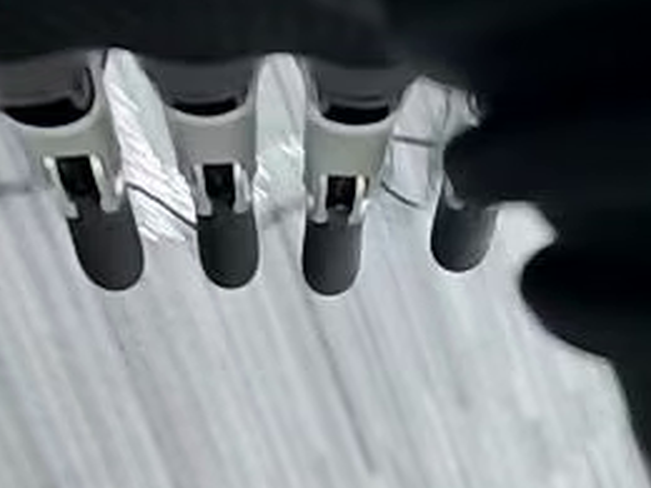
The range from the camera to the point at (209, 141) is 15.5 centimetres.
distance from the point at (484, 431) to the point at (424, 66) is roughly 89.1 centimetres
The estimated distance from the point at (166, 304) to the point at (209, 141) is 55.8 centimetres.
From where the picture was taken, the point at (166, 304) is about 69.3 centimetres away.
